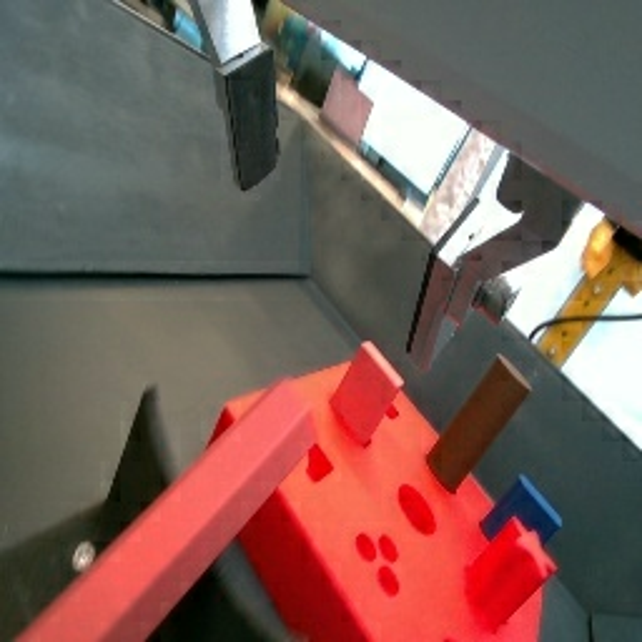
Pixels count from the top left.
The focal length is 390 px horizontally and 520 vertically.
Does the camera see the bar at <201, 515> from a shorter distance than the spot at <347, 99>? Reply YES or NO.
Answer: YES
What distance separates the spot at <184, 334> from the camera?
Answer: 37.4 centimetres
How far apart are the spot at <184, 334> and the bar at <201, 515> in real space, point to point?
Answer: 23.1 centimetres
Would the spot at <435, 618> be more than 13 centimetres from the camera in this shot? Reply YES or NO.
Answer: YES
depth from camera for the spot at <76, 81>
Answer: 34.8 centimetres
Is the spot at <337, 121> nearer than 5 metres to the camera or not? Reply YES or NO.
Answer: YES
